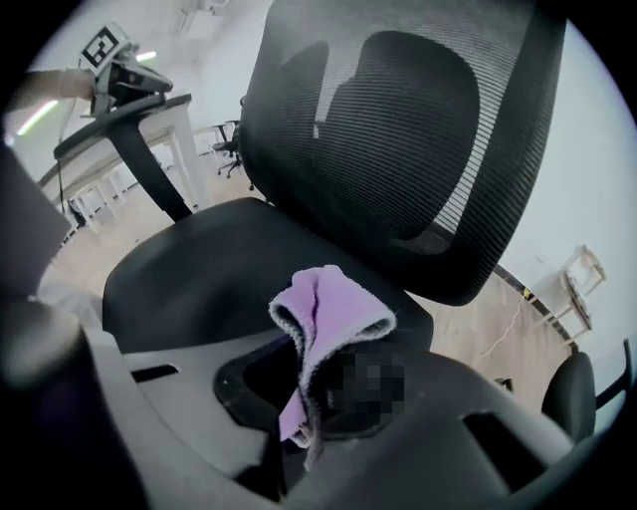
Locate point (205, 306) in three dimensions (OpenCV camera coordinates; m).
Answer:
(-0.150, 0.070, 0.164)

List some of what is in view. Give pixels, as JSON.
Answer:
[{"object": "cloth", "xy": [324, 314]}]

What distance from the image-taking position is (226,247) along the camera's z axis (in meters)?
0.235

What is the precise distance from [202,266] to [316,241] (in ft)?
0.647

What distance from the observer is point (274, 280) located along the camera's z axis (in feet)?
0.672

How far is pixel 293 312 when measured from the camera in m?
0.093

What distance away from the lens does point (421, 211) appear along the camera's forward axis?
0.123 metres

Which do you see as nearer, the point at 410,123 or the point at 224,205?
the point at 410,123

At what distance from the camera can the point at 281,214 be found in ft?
1.092

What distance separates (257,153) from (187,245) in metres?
0.215

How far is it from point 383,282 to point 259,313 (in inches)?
7.05

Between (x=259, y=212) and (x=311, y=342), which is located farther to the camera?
(x=259, y=212)

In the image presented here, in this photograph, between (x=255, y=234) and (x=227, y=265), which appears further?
(x=255, y=234)

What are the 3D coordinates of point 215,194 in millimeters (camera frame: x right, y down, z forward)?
(-1136, -632, 1396)

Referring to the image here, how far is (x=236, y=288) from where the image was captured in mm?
190

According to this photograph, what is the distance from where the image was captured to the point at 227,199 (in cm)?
130.8

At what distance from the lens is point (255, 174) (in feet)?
0.991

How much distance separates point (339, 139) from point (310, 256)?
17.1 cm
